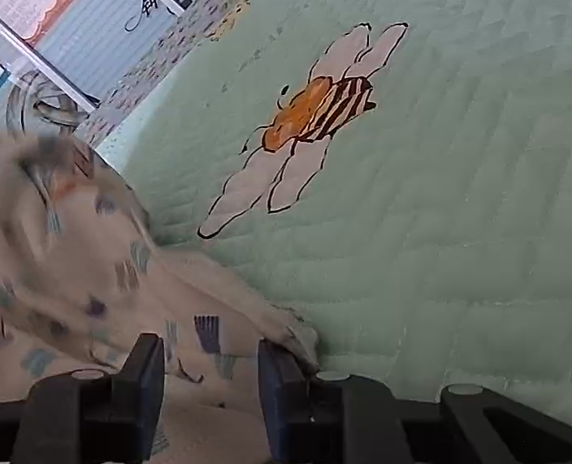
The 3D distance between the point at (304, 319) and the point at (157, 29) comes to 2400 mm.
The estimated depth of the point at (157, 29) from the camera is 2355 mm.
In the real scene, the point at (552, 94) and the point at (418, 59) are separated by 90 mm, point to point.
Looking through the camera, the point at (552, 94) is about 152 mm away.
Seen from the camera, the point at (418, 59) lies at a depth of 233 mm.
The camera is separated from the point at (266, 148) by 296 mm.
